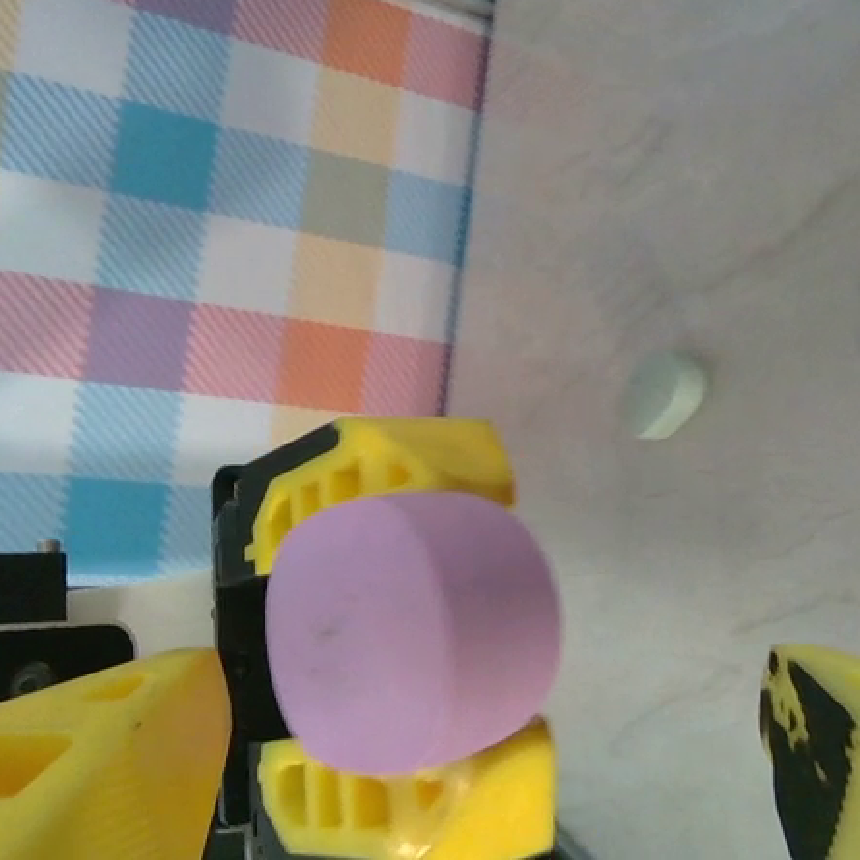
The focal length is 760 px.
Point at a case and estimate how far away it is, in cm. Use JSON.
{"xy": [412, 632], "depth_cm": 10.3}
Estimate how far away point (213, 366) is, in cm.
72.9
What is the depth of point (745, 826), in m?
0.362
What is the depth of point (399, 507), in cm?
11.1
